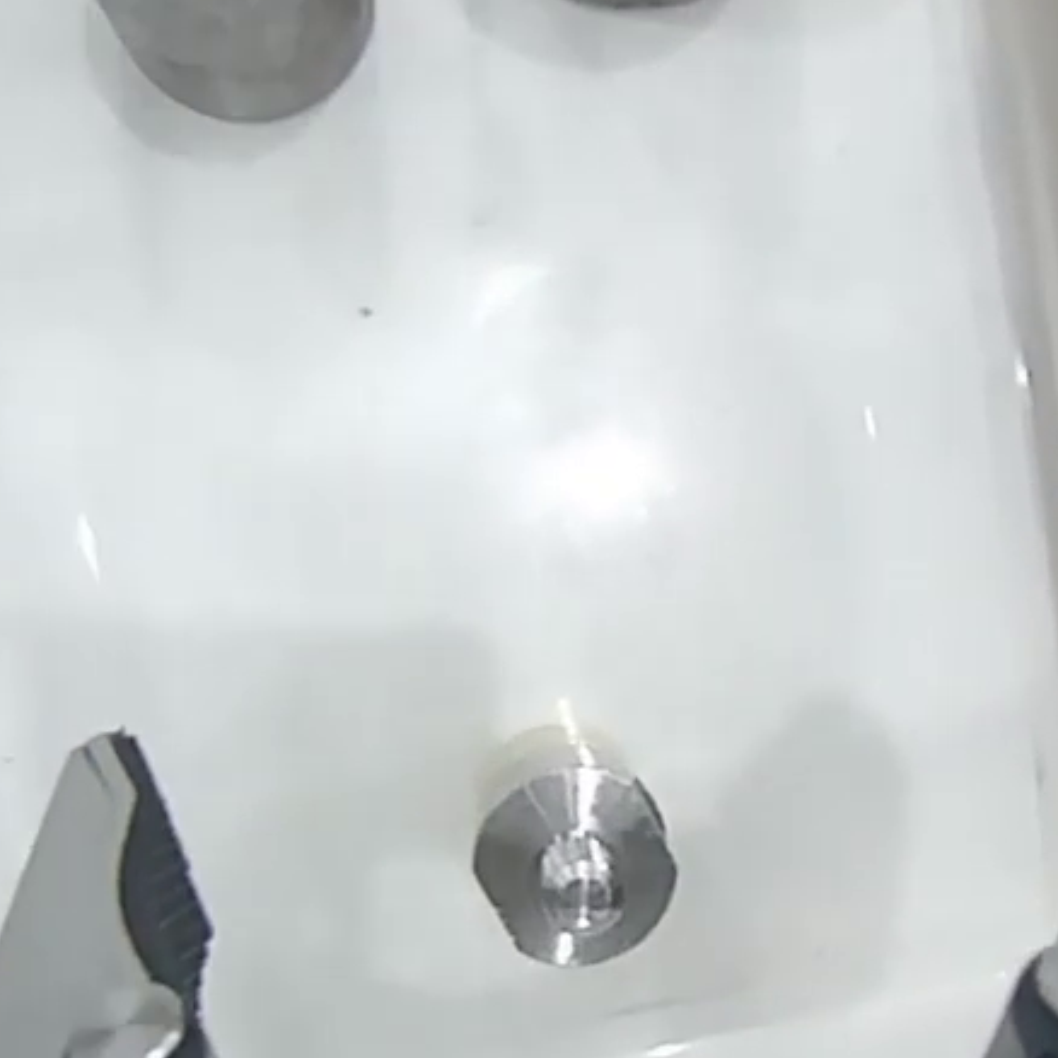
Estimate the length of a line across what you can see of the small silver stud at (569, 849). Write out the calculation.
Real span ≈ 3.7 cm
Edge pixels: (506, 745), (629, 947)
Span in the image = √((629 - 506)² + (947 - 745)²) = 237 px
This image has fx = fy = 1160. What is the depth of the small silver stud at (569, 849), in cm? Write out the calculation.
Distance = focal length × real span / span in the image = 1160 × 3.7 / 237 = 18.1 cm
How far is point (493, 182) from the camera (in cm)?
17.2
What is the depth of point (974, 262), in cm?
18.2
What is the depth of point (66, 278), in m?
0.166
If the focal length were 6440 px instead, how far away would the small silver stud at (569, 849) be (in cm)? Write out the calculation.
Distance = focal length × real span / span in the image = 6440 × 3.7 / 237 = 100.5 cm
